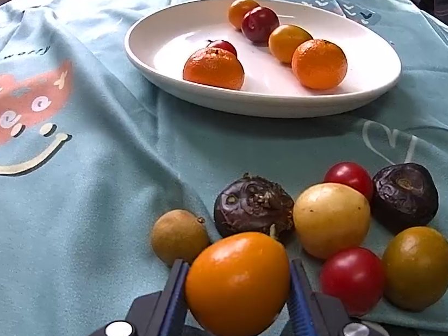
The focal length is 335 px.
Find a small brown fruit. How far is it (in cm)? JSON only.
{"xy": [180, 236], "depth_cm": 14.9}
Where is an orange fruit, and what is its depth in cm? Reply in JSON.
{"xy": [237, 285], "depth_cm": 9.7}
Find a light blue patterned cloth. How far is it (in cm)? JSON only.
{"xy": [19, 192], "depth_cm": 17.7}
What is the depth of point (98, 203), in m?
0.175
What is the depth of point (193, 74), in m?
0.223
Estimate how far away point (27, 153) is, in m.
0.201
